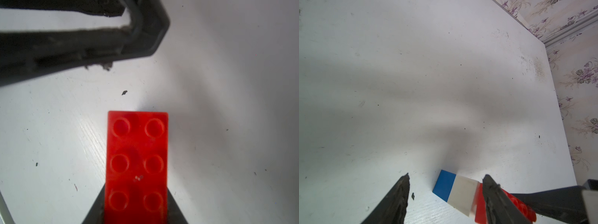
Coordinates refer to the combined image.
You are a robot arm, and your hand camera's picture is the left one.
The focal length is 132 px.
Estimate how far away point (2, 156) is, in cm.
20.0
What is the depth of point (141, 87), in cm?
16.7
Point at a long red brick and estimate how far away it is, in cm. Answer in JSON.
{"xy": [136, 155], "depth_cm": 6.7}
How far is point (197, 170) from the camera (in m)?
0.157
